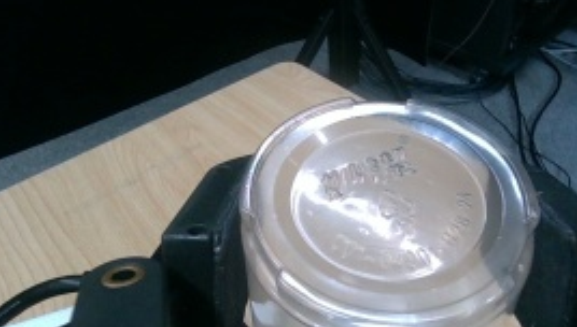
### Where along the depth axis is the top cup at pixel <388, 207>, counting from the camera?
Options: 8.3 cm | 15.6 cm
8.3 cm

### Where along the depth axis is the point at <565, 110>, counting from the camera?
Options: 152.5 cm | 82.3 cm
152.5 cm

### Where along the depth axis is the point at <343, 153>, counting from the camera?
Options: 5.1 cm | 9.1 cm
9.1 cm

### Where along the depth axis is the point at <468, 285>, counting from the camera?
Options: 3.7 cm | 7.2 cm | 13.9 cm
7.2 cm

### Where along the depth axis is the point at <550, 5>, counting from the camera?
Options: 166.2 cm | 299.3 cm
166.2 cm

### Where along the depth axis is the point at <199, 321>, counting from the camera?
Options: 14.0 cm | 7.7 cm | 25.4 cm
7.7 cm

